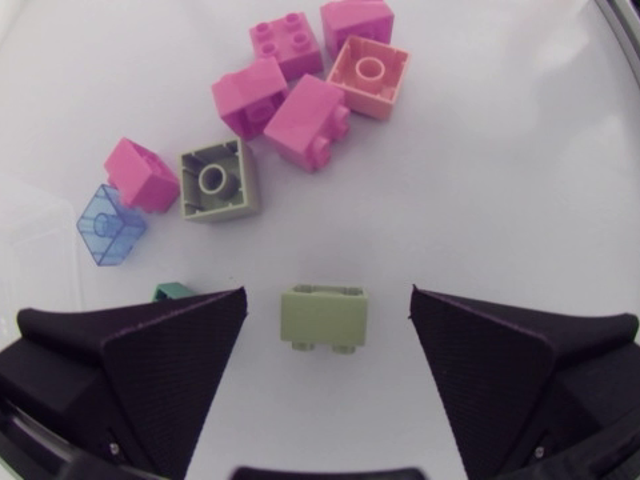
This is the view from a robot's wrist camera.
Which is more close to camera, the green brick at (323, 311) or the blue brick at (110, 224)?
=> green brick
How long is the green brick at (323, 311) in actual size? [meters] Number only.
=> 0.030
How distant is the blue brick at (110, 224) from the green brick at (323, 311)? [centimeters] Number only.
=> 11.6
